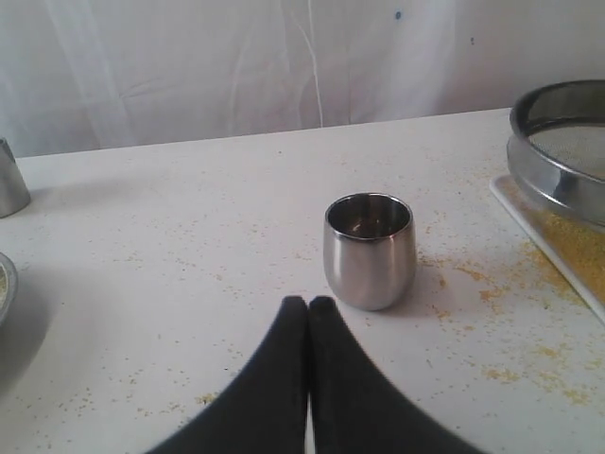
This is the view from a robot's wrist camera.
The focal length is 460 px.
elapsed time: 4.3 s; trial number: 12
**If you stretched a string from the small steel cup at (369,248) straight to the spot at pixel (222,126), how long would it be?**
0.530 m

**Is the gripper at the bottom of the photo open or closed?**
It is closed.

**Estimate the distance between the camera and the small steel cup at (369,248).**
0.333 m

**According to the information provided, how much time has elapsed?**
The elapsed time is 4.3 s.

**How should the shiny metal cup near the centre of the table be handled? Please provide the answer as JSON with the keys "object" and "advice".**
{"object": "metal cup", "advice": "Grasp it firmly by its sides, as the polished surface may be slippery, and keep it upright while lifting."}

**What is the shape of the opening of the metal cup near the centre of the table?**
The opening of the cup is circular.

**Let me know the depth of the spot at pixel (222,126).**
0.801 m

